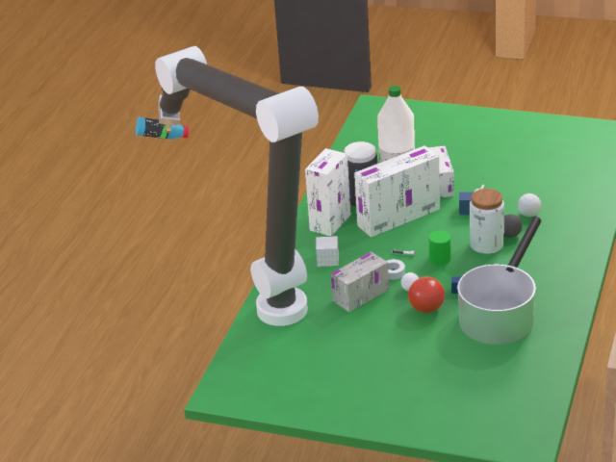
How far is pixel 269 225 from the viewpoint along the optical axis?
3331mm

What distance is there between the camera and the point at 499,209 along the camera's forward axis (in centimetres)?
359.6

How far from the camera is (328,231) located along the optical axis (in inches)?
147.99

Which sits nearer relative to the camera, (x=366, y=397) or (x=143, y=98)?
(x=366, y=397)

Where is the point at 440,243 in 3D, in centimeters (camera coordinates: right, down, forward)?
(30.9, 2.8, 360.2)

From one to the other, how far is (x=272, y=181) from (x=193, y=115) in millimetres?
2764

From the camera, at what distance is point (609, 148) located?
4.009 meters

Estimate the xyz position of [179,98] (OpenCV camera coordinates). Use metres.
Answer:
(-0.304, -0.313, 3.654)

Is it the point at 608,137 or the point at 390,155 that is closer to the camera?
the point at 390,155

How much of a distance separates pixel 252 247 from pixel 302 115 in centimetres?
212.5

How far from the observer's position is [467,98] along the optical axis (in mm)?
5925

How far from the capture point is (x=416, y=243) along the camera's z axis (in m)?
3.716

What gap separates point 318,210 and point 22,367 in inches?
56.72

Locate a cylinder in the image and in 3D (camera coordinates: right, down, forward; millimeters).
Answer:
(440, 247), at (309, 39, 3609)

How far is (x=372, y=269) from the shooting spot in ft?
11.506

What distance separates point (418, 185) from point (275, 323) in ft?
1.769

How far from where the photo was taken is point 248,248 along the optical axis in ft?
17.058

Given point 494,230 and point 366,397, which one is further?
point 494,230
